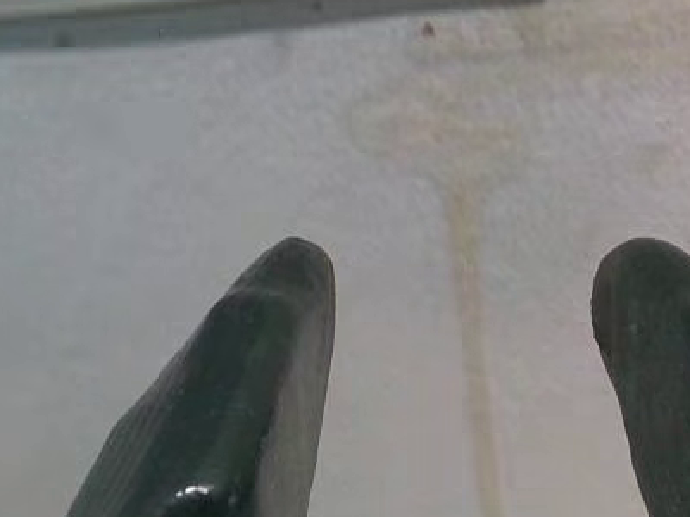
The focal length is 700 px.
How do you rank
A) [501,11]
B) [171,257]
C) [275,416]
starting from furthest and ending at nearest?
[171,257], [501,11], [275,416]

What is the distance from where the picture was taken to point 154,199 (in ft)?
0.77

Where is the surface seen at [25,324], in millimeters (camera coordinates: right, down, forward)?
(-119, 25, 273)

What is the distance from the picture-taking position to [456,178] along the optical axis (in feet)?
0.69

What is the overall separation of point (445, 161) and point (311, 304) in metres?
0.14

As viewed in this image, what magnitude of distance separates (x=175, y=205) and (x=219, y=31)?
0.201 feet

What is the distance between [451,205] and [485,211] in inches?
0.43

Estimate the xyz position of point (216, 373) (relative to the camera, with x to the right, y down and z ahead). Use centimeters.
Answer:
(-1.2, 1.1, 6.7)

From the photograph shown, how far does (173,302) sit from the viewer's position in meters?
0.25

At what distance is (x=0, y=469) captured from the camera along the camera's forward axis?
0.32 meters

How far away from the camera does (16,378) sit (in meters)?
0.29

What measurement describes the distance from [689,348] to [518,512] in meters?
0.23

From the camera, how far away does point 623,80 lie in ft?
0.61

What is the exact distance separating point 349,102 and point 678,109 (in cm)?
9.4

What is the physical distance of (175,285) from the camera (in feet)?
0.82

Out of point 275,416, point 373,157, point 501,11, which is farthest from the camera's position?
point 373,157

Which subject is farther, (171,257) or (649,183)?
(171,257)

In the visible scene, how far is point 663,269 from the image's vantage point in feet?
0.27

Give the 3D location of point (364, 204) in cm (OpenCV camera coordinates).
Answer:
(0.7, -1.7, 22.1)

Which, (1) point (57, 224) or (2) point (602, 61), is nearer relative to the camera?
(2) point (602, 61)

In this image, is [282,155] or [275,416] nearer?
[275,416]

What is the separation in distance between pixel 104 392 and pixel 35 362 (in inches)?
1.12

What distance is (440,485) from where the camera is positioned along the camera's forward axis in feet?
0.90
